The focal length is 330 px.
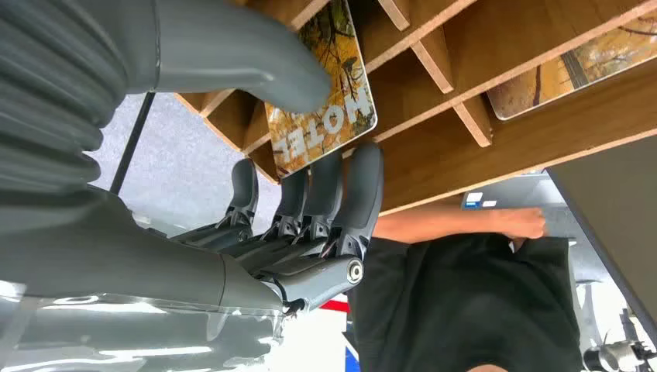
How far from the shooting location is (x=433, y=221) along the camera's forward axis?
2.000 feet

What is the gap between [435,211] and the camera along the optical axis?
60.8 cm

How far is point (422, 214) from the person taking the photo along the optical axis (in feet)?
2.012

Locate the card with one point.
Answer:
[335, 122]

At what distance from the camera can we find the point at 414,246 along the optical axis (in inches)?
26.61
